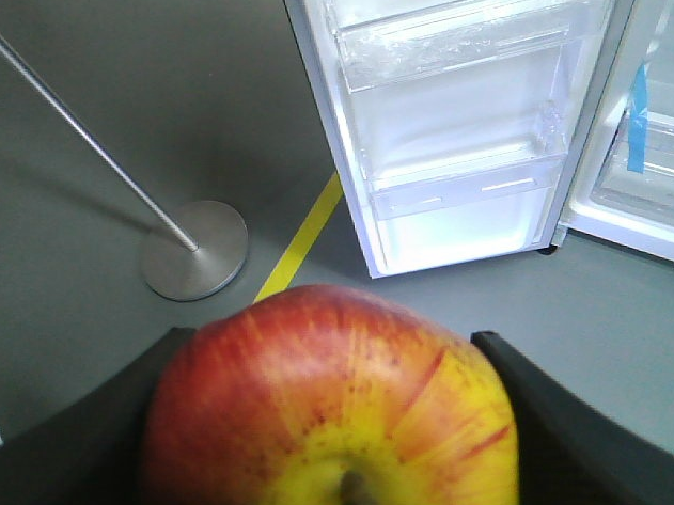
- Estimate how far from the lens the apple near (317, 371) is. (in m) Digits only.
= 0.086
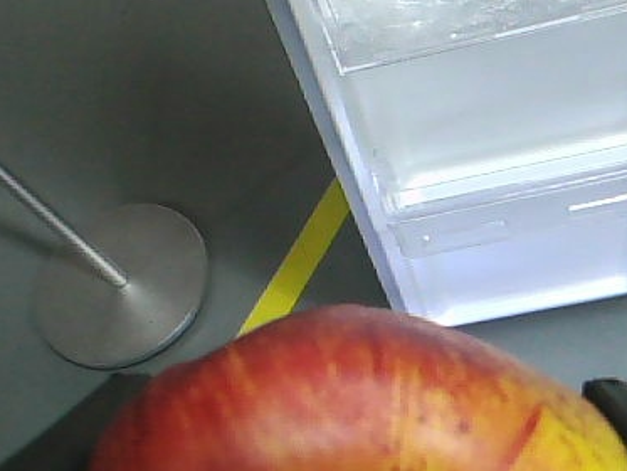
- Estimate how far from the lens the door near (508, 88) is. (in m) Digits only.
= 0.690
